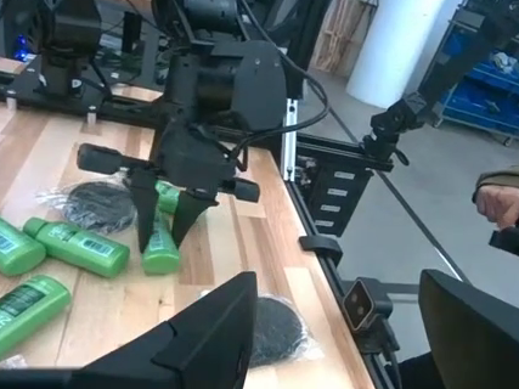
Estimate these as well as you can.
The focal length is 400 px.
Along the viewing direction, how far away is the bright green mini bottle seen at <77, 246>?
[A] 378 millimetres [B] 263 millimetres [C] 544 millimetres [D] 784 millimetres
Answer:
[A] 378 millimetres
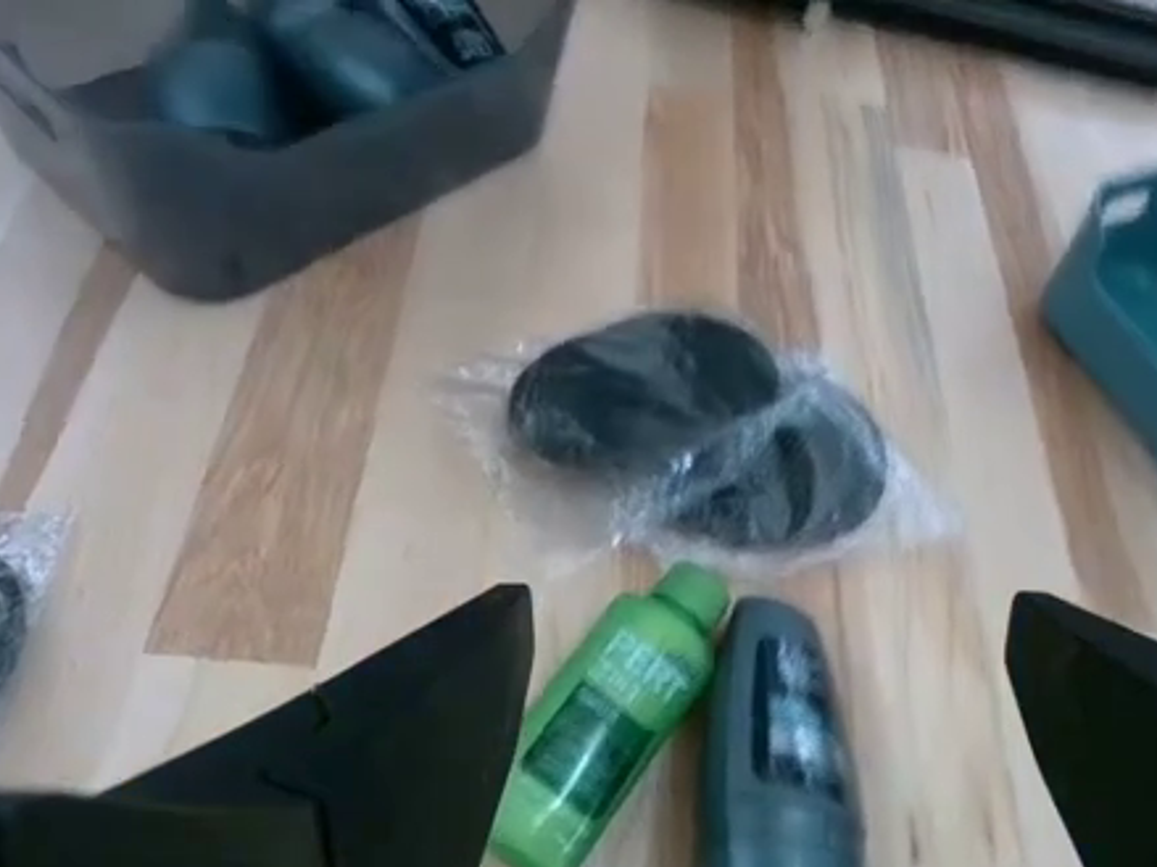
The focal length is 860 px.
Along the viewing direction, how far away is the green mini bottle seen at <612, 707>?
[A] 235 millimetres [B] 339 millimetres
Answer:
[A] 235 millimetres
